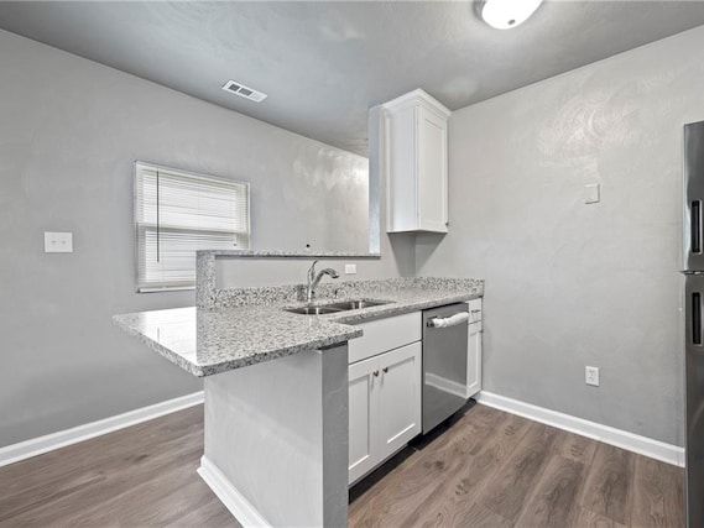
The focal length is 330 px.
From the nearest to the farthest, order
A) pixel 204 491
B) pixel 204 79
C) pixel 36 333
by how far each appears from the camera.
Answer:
1. pixel 204 491
2. pixel 36 333
3. pixel 204 79

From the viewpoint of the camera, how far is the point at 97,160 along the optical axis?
2024mm

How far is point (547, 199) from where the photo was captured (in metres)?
2.25

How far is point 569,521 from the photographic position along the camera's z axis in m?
1.40

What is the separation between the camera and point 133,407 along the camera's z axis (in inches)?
85.9

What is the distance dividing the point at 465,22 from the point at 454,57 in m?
0.29

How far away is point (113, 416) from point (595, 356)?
3109 millimetres

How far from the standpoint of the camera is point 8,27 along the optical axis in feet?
5.63

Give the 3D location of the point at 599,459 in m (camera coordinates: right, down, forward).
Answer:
(1.37, 1.08, 1.84)

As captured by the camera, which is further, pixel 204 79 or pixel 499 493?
pixel 204 79

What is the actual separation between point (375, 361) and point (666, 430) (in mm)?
1722

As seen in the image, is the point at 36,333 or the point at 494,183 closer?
the point at 36,333

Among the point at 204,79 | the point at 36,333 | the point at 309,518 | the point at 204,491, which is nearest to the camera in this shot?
the point at 309,518

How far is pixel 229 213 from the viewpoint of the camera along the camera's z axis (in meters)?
2.70

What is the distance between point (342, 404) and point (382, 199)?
1850 mm

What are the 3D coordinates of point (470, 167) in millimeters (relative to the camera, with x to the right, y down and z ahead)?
(946, -771, 2627)

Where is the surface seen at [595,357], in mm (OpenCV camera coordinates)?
(1532, 591, 2084)

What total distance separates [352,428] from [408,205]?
164 cm

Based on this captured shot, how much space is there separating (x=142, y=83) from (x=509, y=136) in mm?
2613

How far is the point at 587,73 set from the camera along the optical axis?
2099 mm

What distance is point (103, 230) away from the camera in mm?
2054

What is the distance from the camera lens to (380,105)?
2.62 metres

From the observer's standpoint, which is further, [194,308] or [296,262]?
[296,262]
